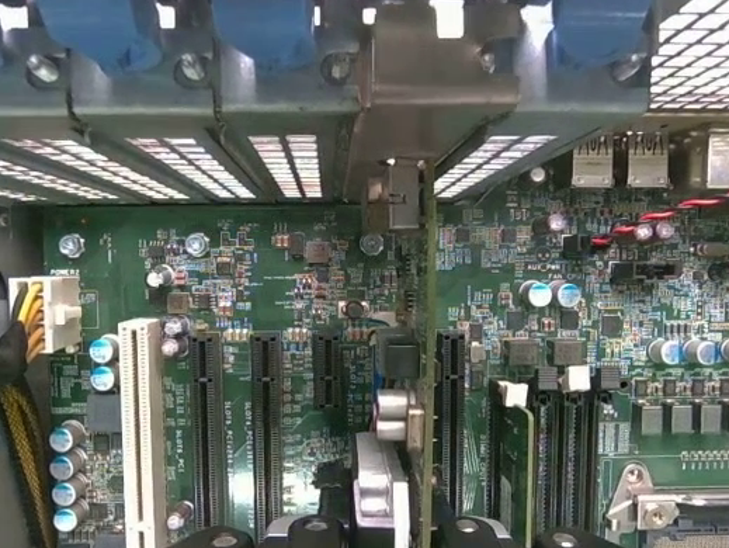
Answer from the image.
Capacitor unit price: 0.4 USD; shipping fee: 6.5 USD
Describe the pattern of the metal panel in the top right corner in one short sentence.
It has a mesh-like grid of bright openings.
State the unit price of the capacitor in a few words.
0.4 USD each
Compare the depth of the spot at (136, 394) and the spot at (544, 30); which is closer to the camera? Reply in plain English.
Looks like the spot at (544, 30).
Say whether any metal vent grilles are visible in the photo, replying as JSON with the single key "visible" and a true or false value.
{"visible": true}
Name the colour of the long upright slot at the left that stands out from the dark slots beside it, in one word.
White
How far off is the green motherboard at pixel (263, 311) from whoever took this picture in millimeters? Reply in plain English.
Depth: 186 millimeters.
